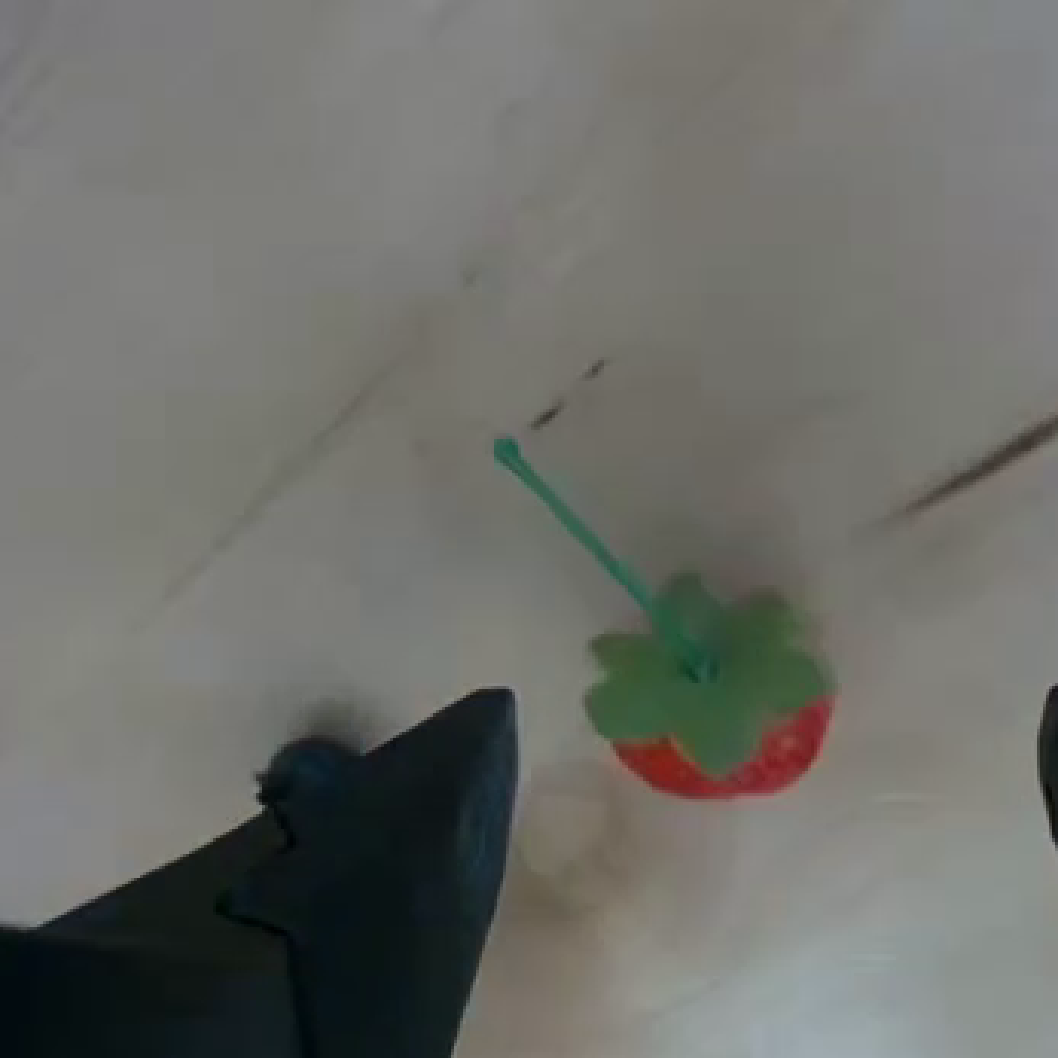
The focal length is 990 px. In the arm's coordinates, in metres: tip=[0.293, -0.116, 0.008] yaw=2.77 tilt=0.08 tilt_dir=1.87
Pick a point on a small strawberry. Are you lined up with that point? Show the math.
Small strawberry: at (714, 708)
Going straight down, the gripper lands at: (752, 730)
Gap right in the image: about -0.005 m
Gap up in the image: about 0.005 m
Image right, in the arm's axes = (cos(yaw), sin(yaw)) = (cos(2.77), sin(2.77)) = (-0.932, 0.363)
Image up, in the arm's axes = (-sin(yaw), cos(yaw)) = (-0.363, -0.932)
Move = gap right * image right + gap up * image up = -0.005 * (-0.932, 0.363) + 0.005 * (-0.363, -0.932) = (0.003, -0.006) m
Goal = tip + move = (0.293, -0.116) + (0.003, -0.006) = (0.296, -0.122) m
Distance to move = sqrt(0.003^2 + (-0.006)^2) = 0.007 m
Lined up (within 0.02 m)? 0.007 < 0.02, so yes
